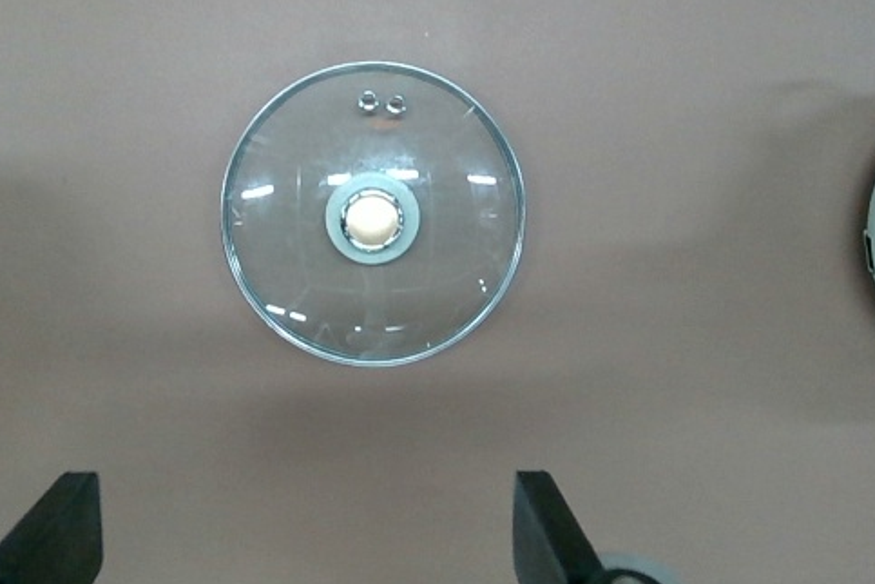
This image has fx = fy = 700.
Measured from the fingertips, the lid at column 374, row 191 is 14 inches away.
